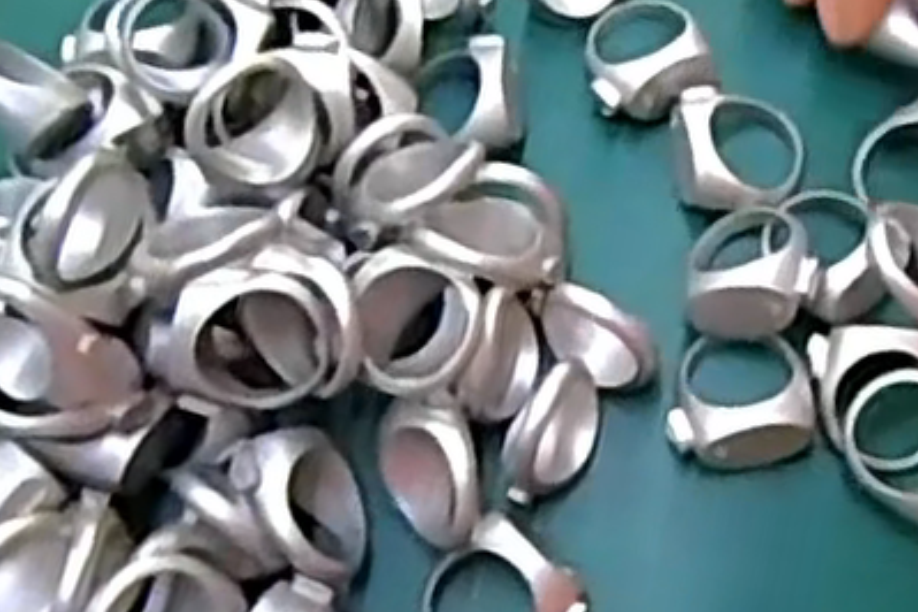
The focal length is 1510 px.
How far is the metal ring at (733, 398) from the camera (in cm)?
22.9
